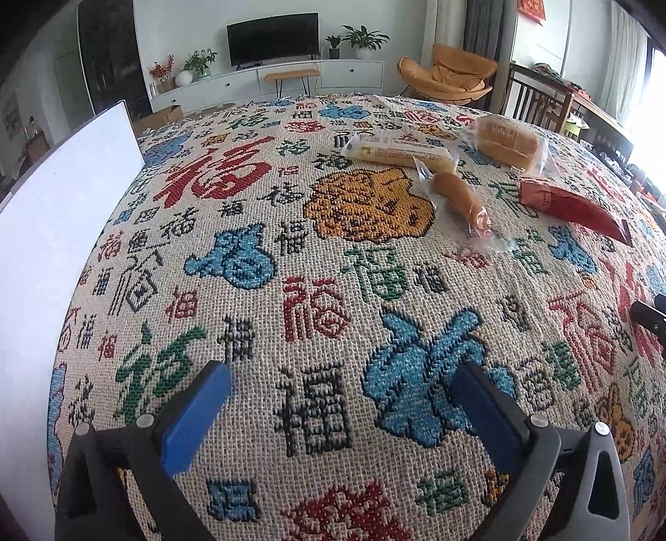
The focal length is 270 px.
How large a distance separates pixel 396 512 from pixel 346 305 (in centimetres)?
10.0

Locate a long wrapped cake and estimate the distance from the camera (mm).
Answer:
(397, 153), 211 mm

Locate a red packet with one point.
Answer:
(570,205)

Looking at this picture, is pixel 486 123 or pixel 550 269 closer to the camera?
pixel 550 269

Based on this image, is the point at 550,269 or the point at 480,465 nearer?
the point at 480,465

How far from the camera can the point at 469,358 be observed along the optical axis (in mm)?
111

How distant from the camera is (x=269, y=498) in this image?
74 mm

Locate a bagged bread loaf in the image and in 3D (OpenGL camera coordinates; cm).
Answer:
(507, 142), at (18.4, 14.1, -21.5)

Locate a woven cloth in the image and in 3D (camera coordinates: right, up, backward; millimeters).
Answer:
(259, 233), at (-48, 25, -168)

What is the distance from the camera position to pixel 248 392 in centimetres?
10.4

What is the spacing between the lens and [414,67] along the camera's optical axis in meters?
1.504

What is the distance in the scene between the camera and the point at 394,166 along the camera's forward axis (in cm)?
22.4

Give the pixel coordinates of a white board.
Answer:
[48, 233]

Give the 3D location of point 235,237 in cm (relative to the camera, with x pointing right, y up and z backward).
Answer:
(-6.4, 2.2, -16.7)

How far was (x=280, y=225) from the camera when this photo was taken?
17.2 centimetres

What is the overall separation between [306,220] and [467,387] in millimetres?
136

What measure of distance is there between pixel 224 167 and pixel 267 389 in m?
0.215

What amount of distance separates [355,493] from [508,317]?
0.118m

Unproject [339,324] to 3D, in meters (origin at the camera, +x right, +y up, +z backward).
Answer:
(0.003, -0.026, -0.126)

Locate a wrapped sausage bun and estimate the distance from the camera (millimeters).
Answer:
[460,198], 166 millimeters

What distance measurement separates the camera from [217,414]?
0.096 m

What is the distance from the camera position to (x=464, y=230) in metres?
0.168

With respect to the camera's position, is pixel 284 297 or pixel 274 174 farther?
pixel 274 174
